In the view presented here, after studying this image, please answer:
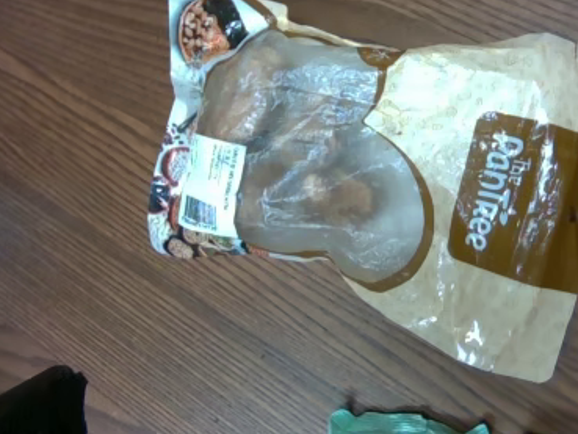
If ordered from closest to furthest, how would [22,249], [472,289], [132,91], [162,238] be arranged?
[472,289]
[162,238]
[132,91]
[22,249]

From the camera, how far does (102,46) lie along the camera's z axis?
0.327 m

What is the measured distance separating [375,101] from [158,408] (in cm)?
22.6

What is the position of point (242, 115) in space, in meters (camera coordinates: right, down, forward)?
(-0.022, -0.049, 0.249)

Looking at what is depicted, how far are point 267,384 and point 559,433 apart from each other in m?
0.155

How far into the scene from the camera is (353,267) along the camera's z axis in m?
0.243

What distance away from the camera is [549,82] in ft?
0.674

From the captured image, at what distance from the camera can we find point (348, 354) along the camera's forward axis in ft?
0.896

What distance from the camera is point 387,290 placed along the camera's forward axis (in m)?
0.235

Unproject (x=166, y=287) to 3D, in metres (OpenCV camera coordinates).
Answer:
(-0.072, 0.042, 0.316)

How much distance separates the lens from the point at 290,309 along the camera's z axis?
0.936 feet

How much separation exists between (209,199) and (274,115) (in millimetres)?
54

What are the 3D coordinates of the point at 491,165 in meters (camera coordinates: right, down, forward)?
(0.090, -0.023, 0.216)

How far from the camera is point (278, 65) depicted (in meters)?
0.242

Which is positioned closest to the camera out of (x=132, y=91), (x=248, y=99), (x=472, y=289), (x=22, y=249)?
(x=472, y=289)

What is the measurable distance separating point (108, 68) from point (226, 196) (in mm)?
135

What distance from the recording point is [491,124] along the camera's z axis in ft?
0.699

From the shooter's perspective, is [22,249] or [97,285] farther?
[22,249]

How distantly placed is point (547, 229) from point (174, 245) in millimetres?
190

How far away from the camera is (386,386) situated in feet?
0.872

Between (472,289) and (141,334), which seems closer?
(472,289)

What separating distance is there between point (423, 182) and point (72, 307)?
0.790 feet

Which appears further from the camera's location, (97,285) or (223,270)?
(97,285)
